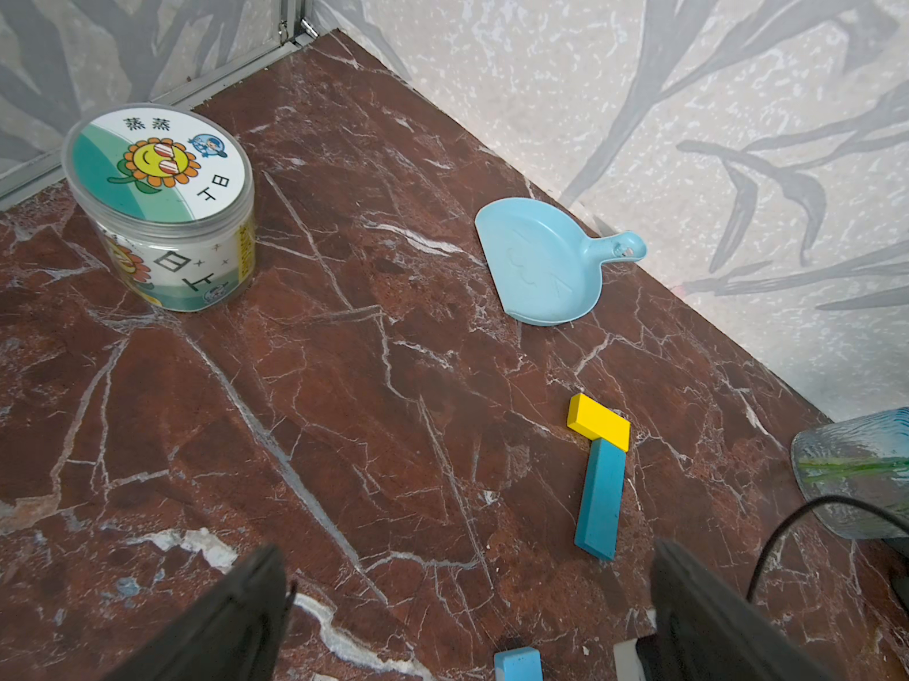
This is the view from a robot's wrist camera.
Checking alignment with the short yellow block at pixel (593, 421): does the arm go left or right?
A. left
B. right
B. right
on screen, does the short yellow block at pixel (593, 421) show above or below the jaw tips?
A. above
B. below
A. above
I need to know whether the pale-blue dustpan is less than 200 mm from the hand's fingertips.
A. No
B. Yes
A. No
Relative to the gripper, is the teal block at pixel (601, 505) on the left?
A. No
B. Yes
A. No
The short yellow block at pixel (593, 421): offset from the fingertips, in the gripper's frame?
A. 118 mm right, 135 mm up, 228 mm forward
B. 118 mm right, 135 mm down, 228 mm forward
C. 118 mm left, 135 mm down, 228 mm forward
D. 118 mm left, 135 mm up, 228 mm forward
B. 118 mm right, 135 mm down, 228 mm forward
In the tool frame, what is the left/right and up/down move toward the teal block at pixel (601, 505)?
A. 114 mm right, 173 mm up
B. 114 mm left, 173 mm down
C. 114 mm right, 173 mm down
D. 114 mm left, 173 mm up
C. 114 mm right, 173 mm down
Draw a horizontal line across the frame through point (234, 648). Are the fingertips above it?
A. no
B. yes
B. yes
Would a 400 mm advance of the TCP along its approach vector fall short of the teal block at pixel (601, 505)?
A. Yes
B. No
B. No
